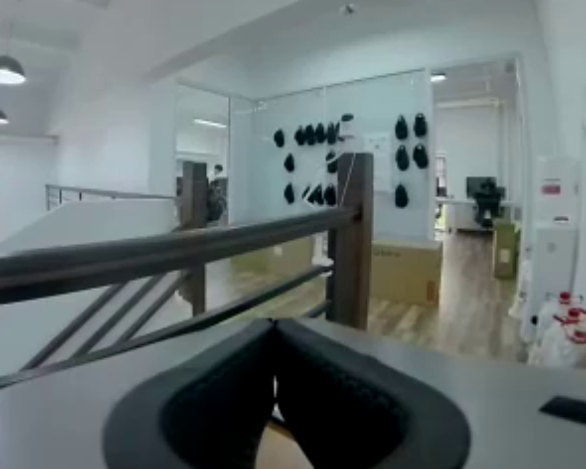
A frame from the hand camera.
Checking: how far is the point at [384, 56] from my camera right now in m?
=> 2.88 m
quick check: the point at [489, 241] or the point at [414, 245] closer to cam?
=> the point at [414, 245]
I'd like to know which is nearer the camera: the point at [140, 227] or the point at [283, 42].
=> the point at [140, 227]
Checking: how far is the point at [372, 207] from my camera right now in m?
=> 1.44 m
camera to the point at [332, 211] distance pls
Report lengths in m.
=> 1.20 m
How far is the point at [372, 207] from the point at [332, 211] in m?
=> 0.33 m
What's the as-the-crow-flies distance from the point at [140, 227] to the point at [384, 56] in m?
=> 2.99 m
